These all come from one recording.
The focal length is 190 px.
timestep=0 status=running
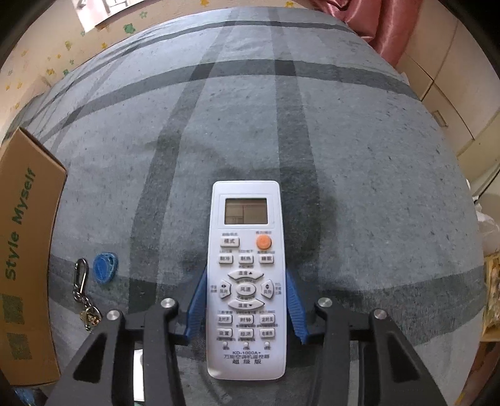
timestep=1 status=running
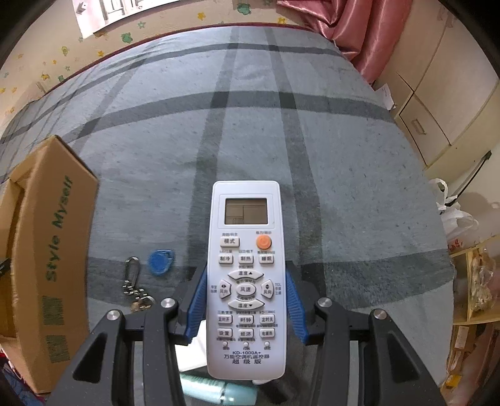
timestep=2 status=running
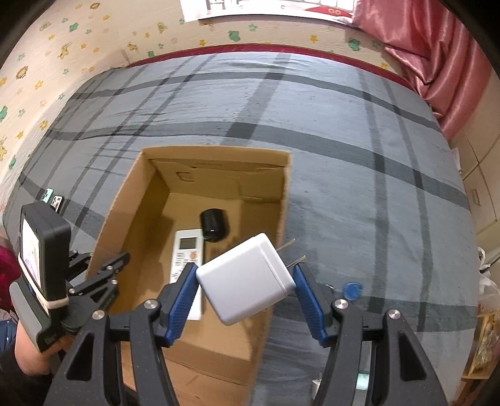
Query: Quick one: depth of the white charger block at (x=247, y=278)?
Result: 107mm
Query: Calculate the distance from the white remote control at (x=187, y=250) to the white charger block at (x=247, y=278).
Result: 187mm
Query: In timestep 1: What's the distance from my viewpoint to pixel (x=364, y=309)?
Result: 161mm
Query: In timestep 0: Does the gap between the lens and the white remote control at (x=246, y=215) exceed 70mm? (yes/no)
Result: Yes
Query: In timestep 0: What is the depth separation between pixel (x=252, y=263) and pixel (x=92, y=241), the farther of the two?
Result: 30mm
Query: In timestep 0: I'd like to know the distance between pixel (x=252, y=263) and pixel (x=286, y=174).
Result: 75mm
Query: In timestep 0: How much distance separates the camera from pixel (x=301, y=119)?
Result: 167mm
